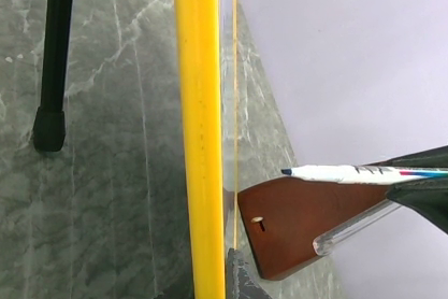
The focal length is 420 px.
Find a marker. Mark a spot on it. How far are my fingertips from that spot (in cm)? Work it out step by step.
Where the fingertips would meet: pixel (222, 258), depth ≈ 14.9 cm
Marker: pixel (383, 175), depth ≈ 23.4 cm
Ahead = object depth − fingertip depth = 23.4 − 14.9 = 8.5 cm
Right of the fingertips ≈ 8.6 cm
Down from the fingertips ≈ -3.6 cm
Straight-line distance = √(ahead² + right² + down²) = √(8.5² + 8.6² + (-3.6)²) = 12.6 cm
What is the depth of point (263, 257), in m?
0.465
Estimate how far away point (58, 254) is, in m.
0.251
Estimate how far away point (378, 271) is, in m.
0.743
